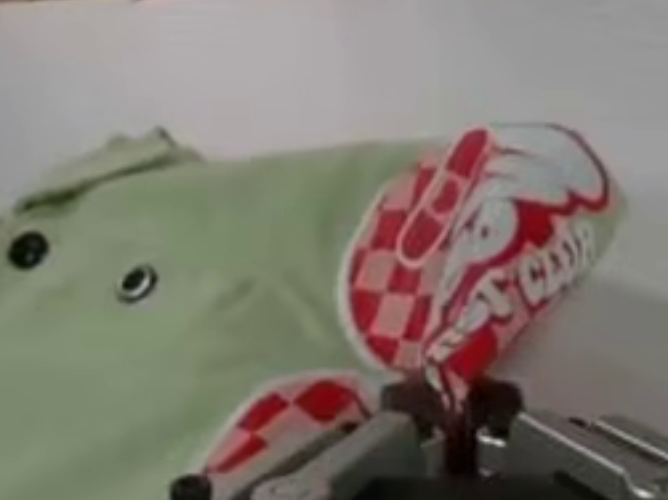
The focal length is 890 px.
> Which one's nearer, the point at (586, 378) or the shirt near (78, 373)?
The point at (586, 378).
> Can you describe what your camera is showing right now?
My gripper is at a light green garment with a red and white printed design and two dark round fasteners, lying on a pale surface.
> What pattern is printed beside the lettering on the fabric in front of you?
A checkerboard pattern
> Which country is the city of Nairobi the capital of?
Nairobi is the capital of Kenya.
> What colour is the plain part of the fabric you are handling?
Light green
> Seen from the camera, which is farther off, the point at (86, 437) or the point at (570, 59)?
The point at (570, 59).
